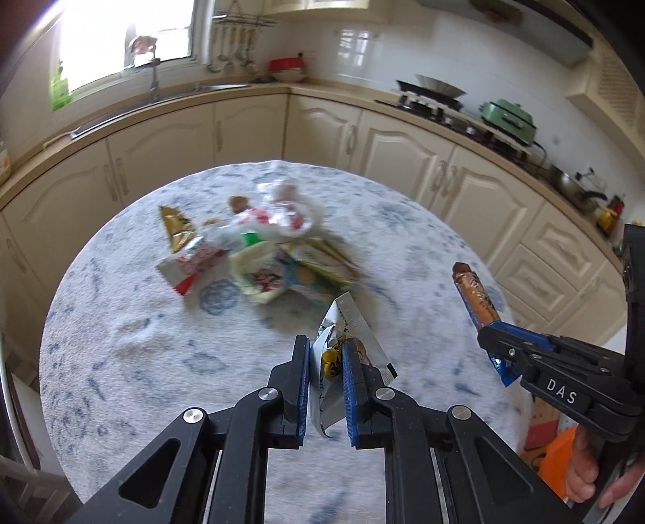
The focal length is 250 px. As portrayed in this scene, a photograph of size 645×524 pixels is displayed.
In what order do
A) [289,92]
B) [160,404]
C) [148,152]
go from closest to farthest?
[160,404] → [148,152] → [289,92]

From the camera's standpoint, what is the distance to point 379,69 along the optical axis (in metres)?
1.04

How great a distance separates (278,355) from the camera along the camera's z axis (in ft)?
0.64

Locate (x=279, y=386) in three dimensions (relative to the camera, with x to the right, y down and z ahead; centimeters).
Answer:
(-1.5, 3.5, 8.1)

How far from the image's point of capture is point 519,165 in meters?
0.65

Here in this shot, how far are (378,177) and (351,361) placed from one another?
1.03 m

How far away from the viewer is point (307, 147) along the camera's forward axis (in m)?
1.08

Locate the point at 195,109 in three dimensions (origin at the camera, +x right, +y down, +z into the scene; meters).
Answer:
(-0.440, -0.596, 0.634)

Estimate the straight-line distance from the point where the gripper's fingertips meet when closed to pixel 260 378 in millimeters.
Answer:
76

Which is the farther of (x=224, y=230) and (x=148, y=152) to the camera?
(x=148, y=152)

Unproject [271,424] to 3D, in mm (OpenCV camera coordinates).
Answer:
(-15, 42, 66)

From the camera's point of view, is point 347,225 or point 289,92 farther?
point 289,92

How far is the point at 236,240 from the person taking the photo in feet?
0.70

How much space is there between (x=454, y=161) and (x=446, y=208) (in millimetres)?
198

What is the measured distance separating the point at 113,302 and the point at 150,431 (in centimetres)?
13.2

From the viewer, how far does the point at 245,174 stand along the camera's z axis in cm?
36.4

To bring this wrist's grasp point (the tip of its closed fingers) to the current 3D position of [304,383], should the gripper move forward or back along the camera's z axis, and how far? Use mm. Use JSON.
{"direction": "back", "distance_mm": 48}

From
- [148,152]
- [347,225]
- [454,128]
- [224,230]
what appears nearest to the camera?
[224,230]

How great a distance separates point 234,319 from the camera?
0.21m

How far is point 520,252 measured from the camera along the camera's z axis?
2.520 feet

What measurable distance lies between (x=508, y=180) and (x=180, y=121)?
114.7cm

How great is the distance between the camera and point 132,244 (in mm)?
234

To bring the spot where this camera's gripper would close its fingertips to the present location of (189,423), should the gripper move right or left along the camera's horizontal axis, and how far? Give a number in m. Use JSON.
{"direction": "left", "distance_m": 0.038}

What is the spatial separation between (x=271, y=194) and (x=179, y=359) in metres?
0.17

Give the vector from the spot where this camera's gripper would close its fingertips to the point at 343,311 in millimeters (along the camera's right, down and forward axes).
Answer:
(11, -19, 6)

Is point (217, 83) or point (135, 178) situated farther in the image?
point (217, 83)

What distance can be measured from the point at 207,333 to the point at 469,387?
0.783ft
